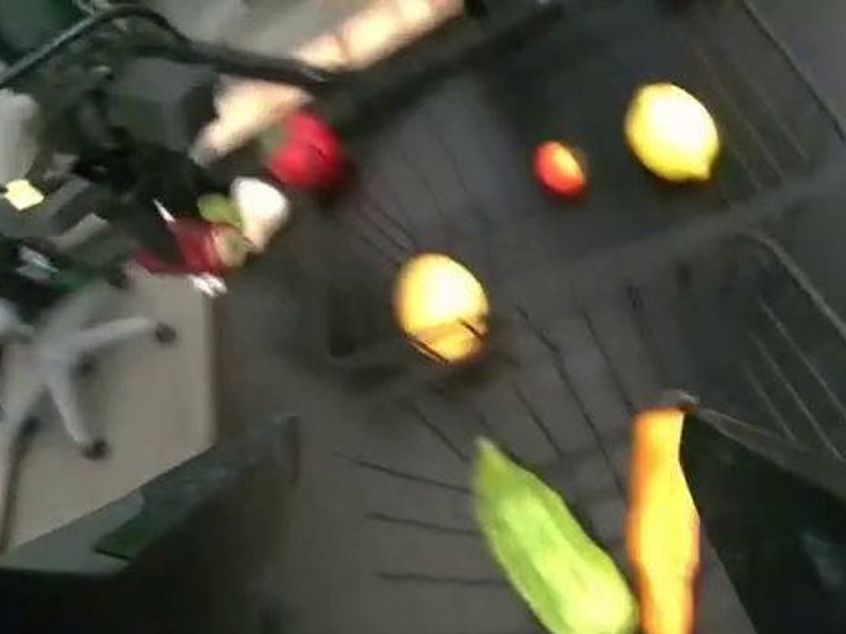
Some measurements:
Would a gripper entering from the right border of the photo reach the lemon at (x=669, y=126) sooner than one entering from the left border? Yes.
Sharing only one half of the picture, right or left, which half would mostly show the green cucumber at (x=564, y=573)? Right.
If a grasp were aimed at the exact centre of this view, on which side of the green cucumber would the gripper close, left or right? Left.
